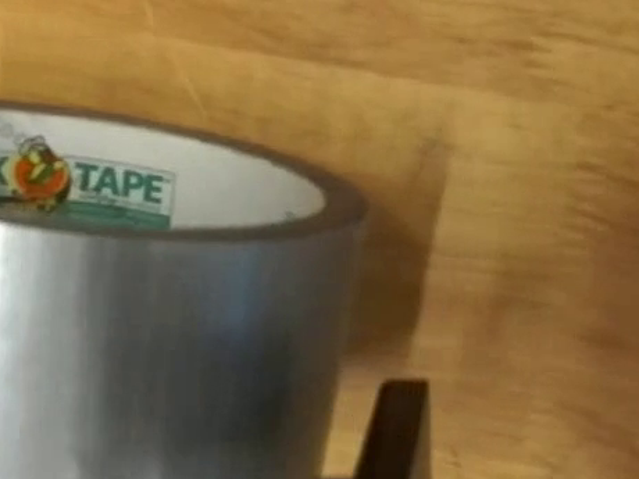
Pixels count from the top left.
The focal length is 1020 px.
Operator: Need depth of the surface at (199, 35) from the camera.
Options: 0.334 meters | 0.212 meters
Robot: 0.212 meters
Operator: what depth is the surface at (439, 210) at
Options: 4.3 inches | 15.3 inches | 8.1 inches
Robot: 8.1 inches
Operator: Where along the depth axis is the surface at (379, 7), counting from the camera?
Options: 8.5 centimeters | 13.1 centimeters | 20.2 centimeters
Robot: 20.2 centimeters
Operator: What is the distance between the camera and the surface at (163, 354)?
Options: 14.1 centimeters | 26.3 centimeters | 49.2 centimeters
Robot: 14.1 centimeters
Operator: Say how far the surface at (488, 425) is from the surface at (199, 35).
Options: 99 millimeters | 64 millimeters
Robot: 99 millimeters
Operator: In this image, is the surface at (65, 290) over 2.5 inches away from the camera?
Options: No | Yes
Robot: Yes
